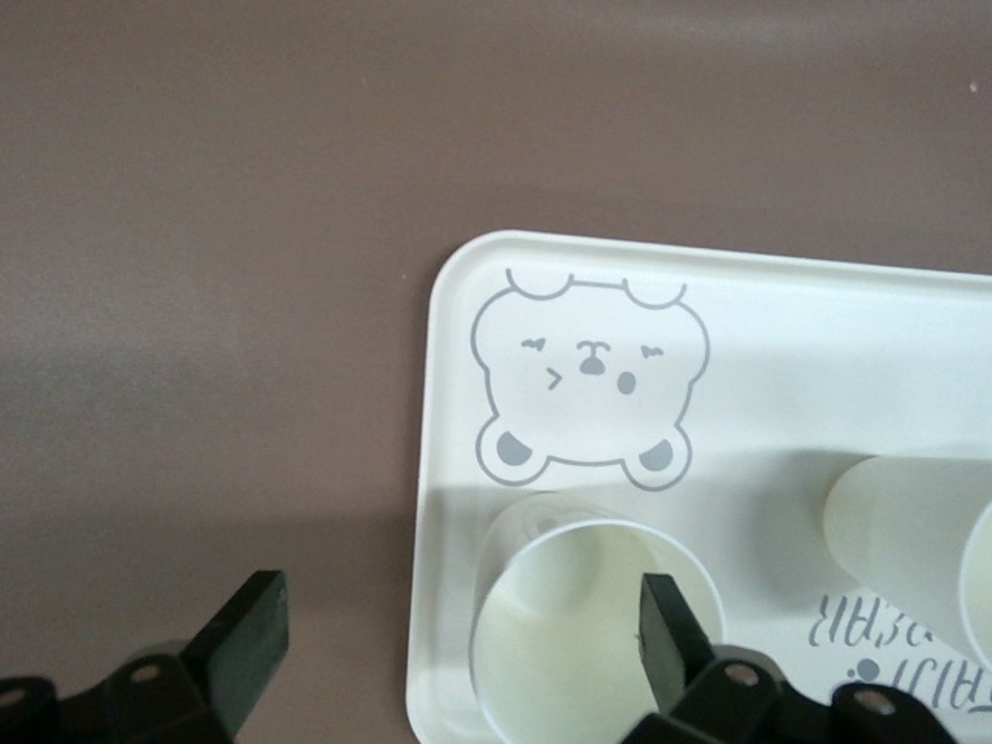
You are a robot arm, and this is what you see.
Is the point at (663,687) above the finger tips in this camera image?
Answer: no
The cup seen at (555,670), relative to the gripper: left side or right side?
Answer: right
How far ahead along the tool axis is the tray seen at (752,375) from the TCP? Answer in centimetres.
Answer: 10.4
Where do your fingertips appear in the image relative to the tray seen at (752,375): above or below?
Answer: below
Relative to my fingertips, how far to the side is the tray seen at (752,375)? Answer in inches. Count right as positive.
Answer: +4.7
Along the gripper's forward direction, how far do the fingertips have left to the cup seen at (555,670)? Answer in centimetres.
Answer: 5.4
